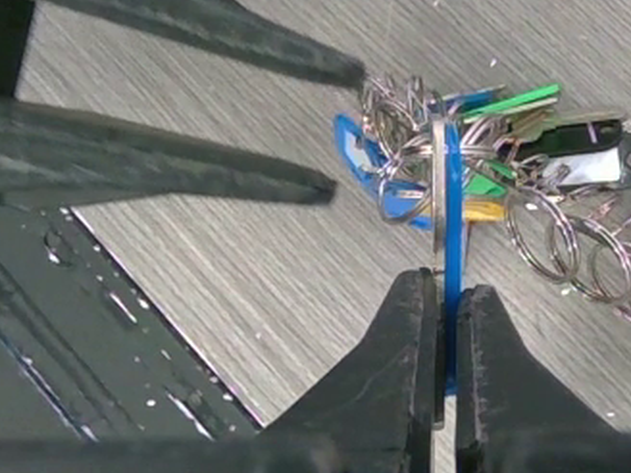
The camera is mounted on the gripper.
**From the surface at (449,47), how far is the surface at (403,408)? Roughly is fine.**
26 centimetres.

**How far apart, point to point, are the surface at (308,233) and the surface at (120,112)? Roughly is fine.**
10 centimetres.

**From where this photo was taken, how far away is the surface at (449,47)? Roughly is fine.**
33 centimetres.

